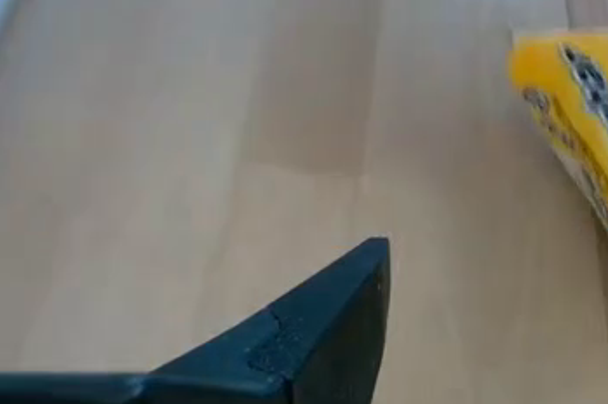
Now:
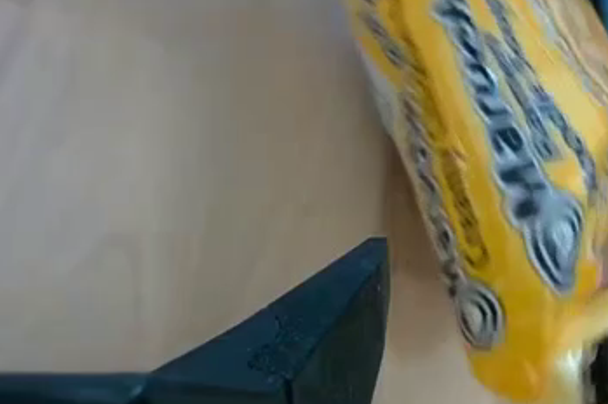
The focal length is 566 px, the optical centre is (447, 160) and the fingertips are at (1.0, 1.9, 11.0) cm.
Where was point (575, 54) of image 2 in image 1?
out of view
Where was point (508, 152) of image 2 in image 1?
out of view
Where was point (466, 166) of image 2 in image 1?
out of view
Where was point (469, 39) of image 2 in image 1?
out of view
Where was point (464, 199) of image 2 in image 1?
out of view
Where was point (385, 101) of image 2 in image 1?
[574, 172]
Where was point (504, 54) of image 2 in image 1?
out of view
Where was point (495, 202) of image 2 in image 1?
out of view
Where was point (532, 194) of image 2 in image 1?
out of view
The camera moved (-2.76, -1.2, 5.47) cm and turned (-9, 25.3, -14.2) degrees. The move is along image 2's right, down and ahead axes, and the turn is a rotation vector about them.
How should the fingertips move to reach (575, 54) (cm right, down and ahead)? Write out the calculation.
Match in image 1: out of view, so can't triangulate
Depth: about 17.6 cm
Right of the camera = (x - centre x) * depth / focal length = (575 - 447) * 17.6 / 566 = 4.0 cm
Down from the camera = (y - centre y) * depth / focal length = (54 - 160) * 17.6 / 566 = -3.3 cm
From the fingertips = (right, down, depth) - fingertips = (4.0, -3.3, 17.6) - (1.0, 1.9, 11.0) = (3.0, -5.2, 6.6) cm
Would the fingertips close on that exact spot? no
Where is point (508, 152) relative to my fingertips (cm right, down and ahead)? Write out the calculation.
Match in image 1: out of view, so can't triangulate
Depth: about 13.0 cm
Right of the camera = (x - centre x) * depth / focal length = (508 - 447) * 13.0 / 566 = 1.4 cm
Down from the camera = (y - centre y) * depth / focal length = (152 - 160) * 13.0 / 566 = -0.2 cm
From the fingertips = (right, down, depth) - fingertips = (1.4, -0.2, 13.0) - (1.0, 1.9, 11.0) = (0.4, -2.1, 2.0) cm
Would the fingertips close on that exact spot? no
